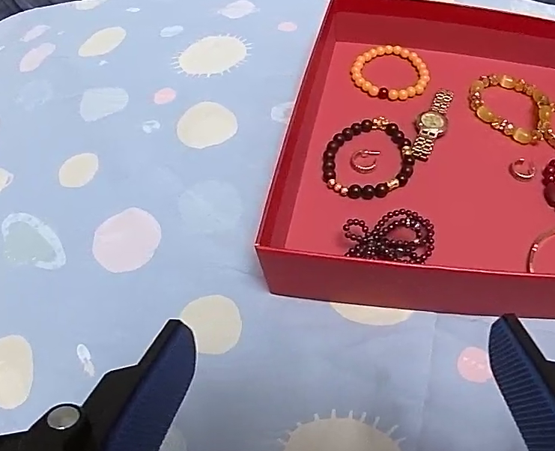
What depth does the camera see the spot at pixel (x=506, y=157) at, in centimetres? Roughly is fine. Its depth is about 28 cm.
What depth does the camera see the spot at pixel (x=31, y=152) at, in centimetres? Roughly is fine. Its depth is about 34 cm.
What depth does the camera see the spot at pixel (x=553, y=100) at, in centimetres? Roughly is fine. Its depth is about 31 cm.
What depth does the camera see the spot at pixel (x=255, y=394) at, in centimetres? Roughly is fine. Its depth is about 22 cm.
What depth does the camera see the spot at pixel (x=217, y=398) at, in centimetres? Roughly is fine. Its depth is about 22 cm.
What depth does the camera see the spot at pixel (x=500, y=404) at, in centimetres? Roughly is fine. Its depth is about 20 cm.
